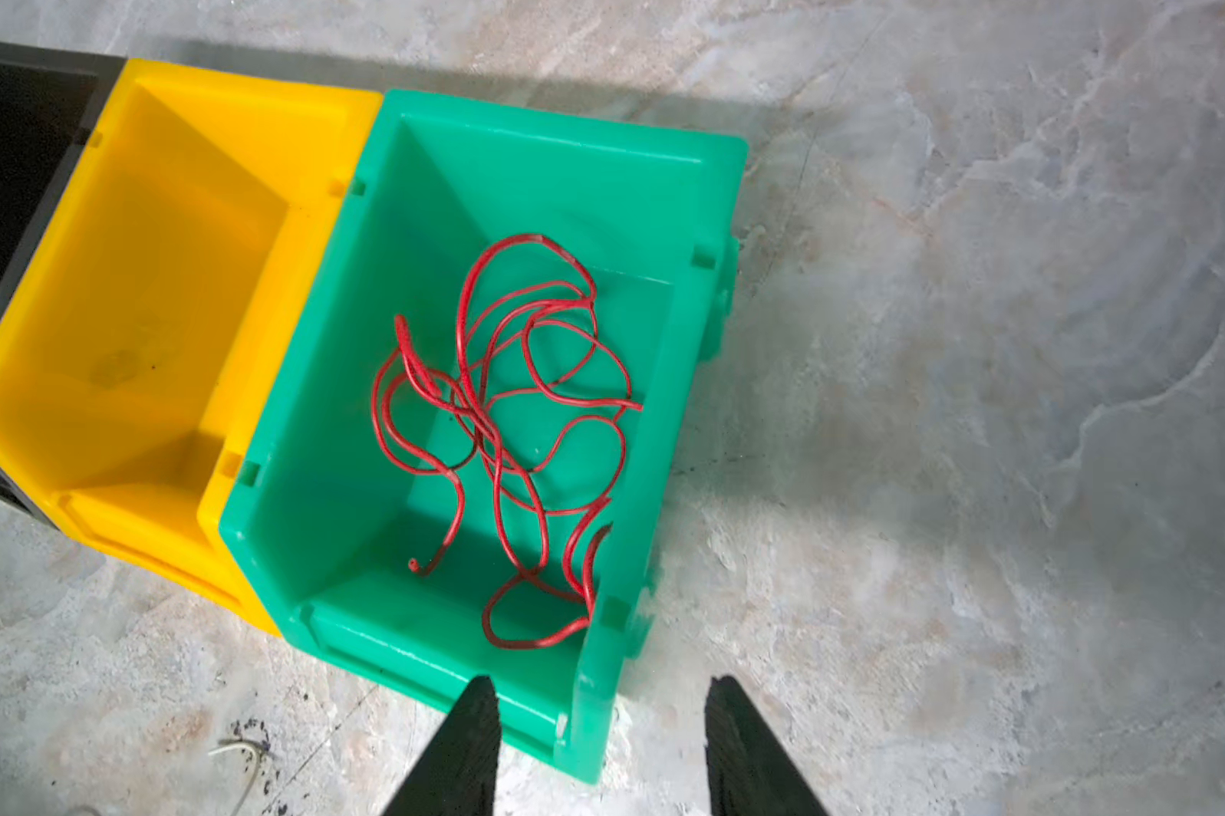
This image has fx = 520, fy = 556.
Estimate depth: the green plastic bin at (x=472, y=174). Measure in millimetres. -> Approx. 184 mm.
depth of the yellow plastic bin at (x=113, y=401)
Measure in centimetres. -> Approx. 21.3 cm.
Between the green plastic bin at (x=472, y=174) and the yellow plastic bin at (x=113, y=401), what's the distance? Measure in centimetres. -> Approx. 17.5 cm.
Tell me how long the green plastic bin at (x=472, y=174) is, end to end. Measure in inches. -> Approx. 7.2 in.
